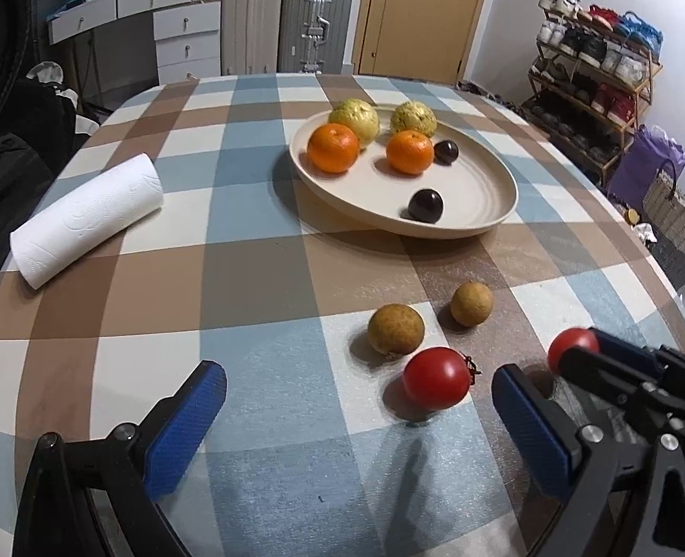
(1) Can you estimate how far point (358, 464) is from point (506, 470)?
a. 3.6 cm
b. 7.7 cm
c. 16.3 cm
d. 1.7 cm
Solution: b.
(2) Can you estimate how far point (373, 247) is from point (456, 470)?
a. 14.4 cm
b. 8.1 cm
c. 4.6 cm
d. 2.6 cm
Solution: a.
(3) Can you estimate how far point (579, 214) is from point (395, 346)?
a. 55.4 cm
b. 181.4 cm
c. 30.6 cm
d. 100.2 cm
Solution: c.
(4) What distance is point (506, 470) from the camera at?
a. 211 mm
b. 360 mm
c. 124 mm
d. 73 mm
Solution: c.
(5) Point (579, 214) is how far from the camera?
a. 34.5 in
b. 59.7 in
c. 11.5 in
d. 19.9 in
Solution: c.
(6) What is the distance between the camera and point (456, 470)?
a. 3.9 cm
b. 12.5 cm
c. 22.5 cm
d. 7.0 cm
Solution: b.
